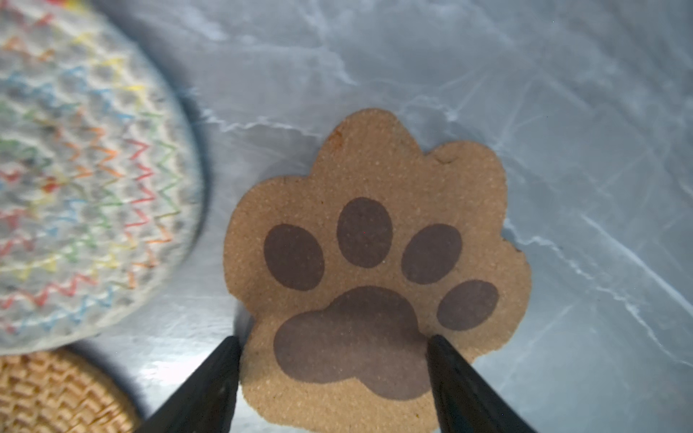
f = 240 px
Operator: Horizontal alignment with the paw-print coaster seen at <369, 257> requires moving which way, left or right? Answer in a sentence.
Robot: That's right.
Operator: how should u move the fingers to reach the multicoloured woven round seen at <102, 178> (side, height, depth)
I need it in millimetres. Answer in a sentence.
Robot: That's 73 mm left, 61 mm up and 12 mm forward.
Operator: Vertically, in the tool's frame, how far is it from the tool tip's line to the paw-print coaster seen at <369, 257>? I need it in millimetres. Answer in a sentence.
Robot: The paw-print coaster seen at <369, 257> is 31 mm up.
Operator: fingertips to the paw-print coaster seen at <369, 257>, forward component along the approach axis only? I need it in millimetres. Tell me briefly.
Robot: Roughly 12 mm.
